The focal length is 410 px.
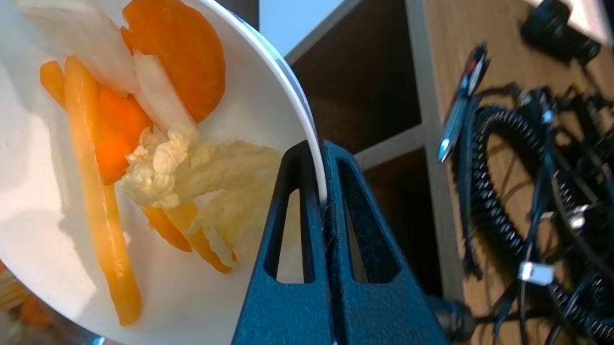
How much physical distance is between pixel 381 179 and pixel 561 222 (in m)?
0.15

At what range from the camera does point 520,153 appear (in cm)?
34.7

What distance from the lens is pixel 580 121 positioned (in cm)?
42.3

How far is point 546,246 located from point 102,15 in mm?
326

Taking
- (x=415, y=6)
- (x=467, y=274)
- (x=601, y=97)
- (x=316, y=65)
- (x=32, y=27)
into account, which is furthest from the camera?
(x=316, y=65)

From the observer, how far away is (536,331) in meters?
0.29

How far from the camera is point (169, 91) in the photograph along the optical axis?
13.0 centimetres

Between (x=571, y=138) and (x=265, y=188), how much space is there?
0.38 metres

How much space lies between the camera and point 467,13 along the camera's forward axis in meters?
0.39

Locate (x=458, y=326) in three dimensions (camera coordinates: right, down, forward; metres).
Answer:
(0.090, 0.092, 0.251)

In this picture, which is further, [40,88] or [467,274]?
[467,274]

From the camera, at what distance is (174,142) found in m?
0.13

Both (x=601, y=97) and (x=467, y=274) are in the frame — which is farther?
(x=601, y=97)

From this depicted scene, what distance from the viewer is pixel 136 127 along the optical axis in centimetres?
13.5

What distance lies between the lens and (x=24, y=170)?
0.438 ft

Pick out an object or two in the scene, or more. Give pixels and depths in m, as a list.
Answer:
- dish (0, 142): 0.126 m

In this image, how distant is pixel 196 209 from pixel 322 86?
1.560 ft

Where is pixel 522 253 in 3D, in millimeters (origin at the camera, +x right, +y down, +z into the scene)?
(144, 55, 284)
